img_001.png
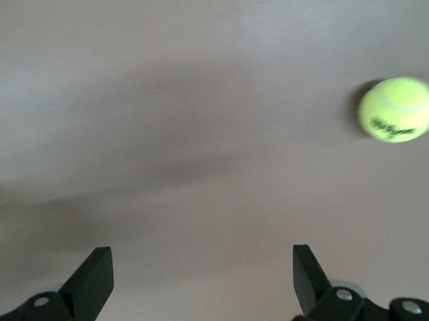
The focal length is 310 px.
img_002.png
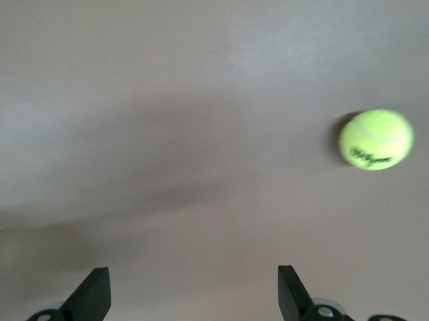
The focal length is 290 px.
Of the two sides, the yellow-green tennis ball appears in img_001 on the right.
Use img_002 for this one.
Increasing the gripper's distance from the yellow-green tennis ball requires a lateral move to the left.
